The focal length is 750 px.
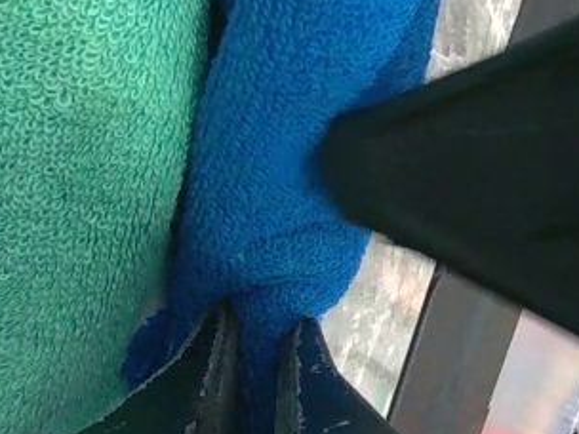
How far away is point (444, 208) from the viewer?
0.334 feet

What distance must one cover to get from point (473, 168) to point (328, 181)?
24mm

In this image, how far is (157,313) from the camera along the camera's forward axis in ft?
0.45

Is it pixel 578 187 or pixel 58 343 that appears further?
pixel 58 343

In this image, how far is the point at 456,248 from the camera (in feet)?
0.33

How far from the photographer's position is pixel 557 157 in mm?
94

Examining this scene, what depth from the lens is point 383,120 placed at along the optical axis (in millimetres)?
105

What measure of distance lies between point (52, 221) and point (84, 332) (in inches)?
0.87

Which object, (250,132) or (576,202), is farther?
(250,132)

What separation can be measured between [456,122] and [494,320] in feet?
0.87

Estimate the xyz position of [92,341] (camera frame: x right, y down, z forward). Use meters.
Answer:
(-0.033, 0.021, 0.125)

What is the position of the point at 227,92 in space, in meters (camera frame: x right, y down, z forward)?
(-0.009, -0.019, 0.114)

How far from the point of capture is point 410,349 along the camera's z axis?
290 mm

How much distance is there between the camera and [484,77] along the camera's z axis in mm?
97

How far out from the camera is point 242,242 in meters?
0.12

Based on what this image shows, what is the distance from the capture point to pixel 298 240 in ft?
0.41

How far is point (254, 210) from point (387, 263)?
0.422 ft

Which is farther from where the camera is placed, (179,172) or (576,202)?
(179,172)

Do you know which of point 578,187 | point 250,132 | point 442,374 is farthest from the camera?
point 442,374

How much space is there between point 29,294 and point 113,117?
0.03 metres

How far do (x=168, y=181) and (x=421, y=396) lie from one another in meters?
0.22

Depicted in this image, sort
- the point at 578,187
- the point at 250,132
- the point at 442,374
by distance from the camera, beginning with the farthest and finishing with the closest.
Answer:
the point at 442,374 → the point at 250,132 → the point at 578,187

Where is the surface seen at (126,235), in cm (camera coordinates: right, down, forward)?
(-2.6, 0.3, 12.1)
